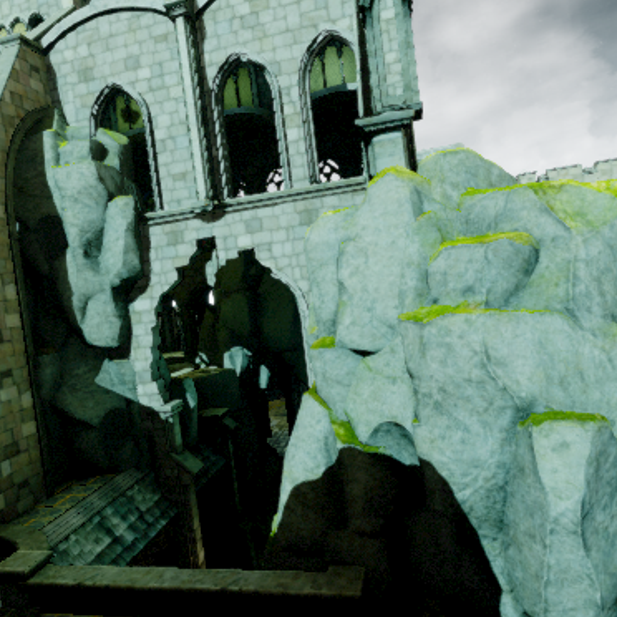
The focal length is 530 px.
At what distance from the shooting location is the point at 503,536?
9075 mm

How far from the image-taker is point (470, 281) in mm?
9109

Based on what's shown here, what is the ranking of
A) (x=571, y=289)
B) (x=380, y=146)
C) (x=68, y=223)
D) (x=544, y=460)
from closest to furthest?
(x=544, y=460)
(x=571, y=289)
(x=380, y=146)
(x=68, y=223)

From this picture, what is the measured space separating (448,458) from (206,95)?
13533 millimetres

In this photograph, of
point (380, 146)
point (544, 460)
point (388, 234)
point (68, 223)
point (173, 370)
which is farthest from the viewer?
point (173, 370)

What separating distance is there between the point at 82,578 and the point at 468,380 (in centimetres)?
895

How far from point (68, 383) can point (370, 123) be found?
12.4 m

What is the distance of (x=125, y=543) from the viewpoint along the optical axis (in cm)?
1527

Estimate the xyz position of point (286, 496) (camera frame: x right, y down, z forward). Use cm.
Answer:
(-51, 403, 1142)

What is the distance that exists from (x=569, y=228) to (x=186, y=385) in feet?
47.8

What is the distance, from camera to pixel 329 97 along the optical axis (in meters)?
28.9

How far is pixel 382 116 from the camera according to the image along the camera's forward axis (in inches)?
434

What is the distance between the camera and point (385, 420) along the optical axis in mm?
10293

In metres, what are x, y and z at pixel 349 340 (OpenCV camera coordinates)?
(0.79, 0.64, 10.85)

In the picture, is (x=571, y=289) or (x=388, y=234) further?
(x=388, y=234)

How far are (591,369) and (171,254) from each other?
12.9 m

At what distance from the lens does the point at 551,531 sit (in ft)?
25.2

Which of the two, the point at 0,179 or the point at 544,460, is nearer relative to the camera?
the point at 544,460

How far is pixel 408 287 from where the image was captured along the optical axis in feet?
33.4

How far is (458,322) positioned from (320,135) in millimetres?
25959

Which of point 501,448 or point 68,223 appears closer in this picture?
point 501,448

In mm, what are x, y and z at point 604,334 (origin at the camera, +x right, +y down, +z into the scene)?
(4559, 390, 8584)

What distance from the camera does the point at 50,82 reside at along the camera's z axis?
18012 millimetres
